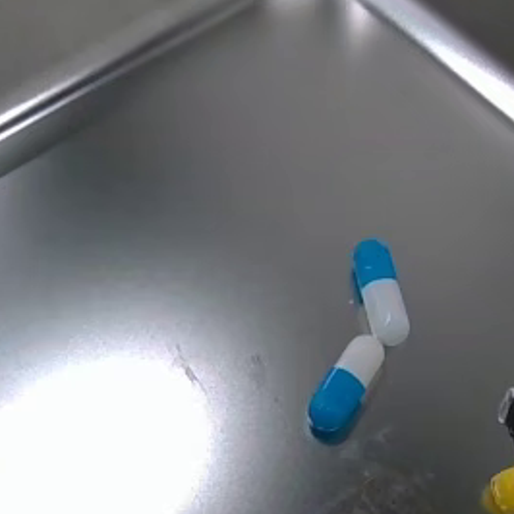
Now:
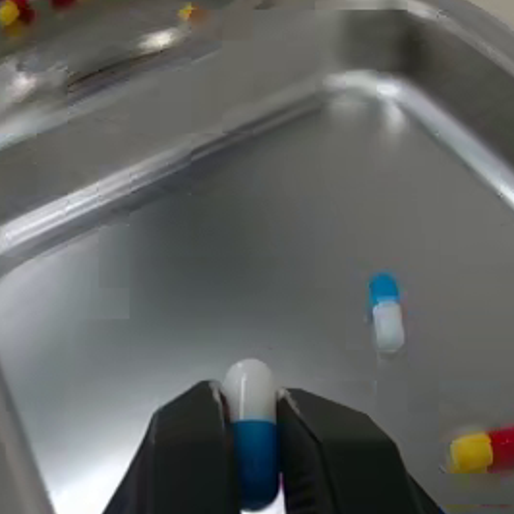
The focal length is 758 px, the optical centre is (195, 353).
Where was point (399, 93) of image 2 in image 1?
out of view
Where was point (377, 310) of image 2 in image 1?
[369, 290]
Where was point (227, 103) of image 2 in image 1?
[133, 5]
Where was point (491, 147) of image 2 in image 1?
[489, 50]
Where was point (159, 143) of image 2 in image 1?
[46, 67]
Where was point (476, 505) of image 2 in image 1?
out of view
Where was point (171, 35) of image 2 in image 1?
out of view
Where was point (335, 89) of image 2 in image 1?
out of view
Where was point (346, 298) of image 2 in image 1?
[321, 268]
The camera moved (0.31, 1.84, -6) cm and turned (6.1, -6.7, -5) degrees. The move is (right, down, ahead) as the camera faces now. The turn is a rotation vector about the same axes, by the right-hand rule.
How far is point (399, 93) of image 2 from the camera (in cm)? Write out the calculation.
In image 1: out of view, so can't triangulate
Estimated depth ≈ 25.7 cm
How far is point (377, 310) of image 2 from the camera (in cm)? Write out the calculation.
In image 1: (369, 290)
Lens distortion: small
Without the rotation = (369, 290) rotated by (-6.1, 6.7, 5) degrees = (466, 390)
Shift in x = 466 − 377 = 89 px
Pixels from centre = 466 − 195 = 271 px
Depth = (focal length × move right − pixels from centre × move ahead) / shift = (758 × 0.31 − 271 × (-6)) / 89 = (234.98 − (-1626)) / 89 = 1860.98 / 89 = 20.9 cm
